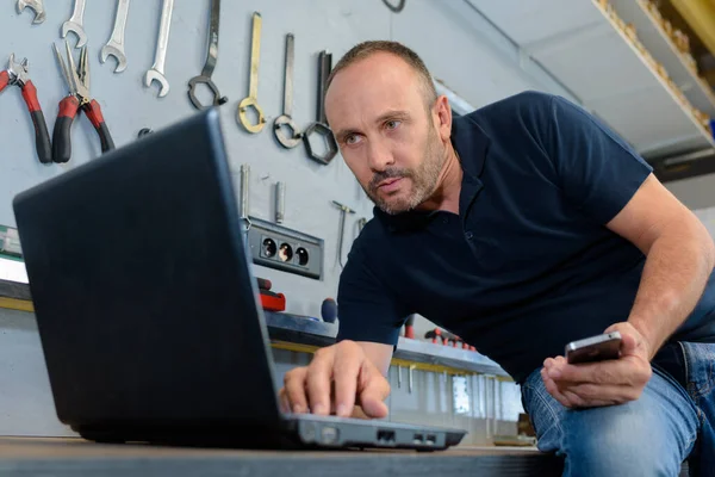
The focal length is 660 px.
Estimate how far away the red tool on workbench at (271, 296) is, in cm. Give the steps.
Opposite edges: (269, 280), (269, 311)
Actual size parallel to the image plane ≈ 6.1 cm
Size in the image = 311 - 280 = 31 px
Depth = focal length * actual size / size in the image = 660 * 6.1 / 31 = 129.9 cm
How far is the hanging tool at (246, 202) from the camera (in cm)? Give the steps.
Opposite edges: (244, 163), (245, 233)
Actual size parallel to the image plane ≈ 15.6 cm
Size in the image = sqrt((245 - 244)^2 + (233 - 163)^2) = 70 px
Depth = focal length * actual size / size in the image = 660 * 15.6 / 70 = 147.1 cm
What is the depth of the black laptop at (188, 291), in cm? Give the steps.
Opposite edges: (73, 430), (461, 430)
Actual size parallel to the image plane ≈ 26.2 cm
Size in the image = 461 - 73 = 388 px
Depth = focal length * actual size / size in the image = 660 * 26.2 / 388 = 44.6 cm
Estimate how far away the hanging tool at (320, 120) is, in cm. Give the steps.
Opposite edges: (321, 51), (327, 165)
Actual size parallel to the image plane ≈ 30.6 cm
Size in the image = sqrt((327 - 321)^2 + (165 - 51)^2) = 114 px
Depth = focal length * actual size / size in the image = 660 * 30.6 / 114 = 177.2 cm
